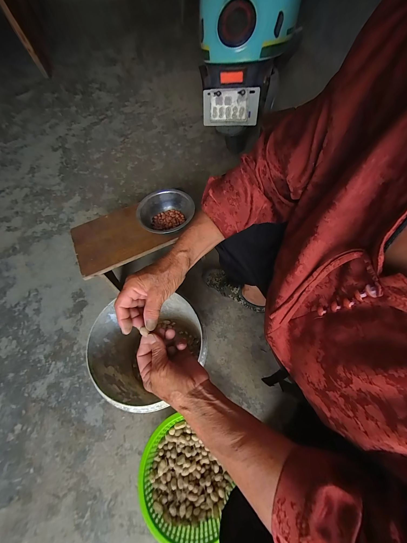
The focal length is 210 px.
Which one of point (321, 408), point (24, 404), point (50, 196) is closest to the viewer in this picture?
point (321, 408)

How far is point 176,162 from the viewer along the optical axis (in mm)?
1156

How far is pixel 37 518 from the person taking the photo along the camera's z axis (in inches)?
21.02

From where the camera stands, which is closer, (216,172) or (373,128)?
(373,128)

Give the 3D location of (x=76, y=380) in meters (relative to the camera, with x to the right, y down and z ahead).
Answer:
(-0.404, 0.345, 0.682)

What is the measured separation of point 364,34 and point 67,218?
113.4 cm

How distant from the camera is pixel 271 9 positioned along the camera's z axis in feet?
2.246

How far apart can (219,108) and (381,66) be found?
0.800 metres

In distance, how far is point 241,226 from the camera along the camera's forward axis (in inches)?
14.14

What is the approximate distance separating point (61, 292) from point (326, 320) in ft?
3.003

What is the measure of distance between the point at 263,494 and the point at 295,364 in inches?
5.25

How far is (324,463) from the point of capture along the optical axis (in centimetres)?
22.9

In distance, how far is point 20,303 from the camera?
2.690 ft

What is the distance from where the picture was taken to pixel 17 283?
2.830ft

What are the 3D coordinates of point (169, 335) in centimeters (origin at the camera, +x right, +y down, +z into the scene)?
(-5.2, 9.9, 32.9)

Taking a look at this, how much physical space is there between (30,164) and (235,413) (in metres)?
1.646

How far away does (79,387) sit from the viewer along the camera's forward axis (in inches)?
26.47

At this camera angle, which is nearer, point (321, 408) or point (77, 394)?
point (321, 408)

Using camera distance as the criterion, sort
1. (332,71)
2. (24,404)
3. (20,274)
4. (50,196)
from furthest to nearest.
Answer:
(332,71), (50,196), (20,274), (24,404)

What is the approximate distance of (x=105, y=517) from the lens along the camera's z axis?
1.731 ft

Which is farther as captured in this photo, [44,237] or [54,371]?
[44,237]

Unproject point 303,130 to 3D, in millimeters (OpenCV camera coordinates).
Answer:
(122, -171, 260)

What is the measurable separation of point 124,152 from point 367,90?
1.320 m
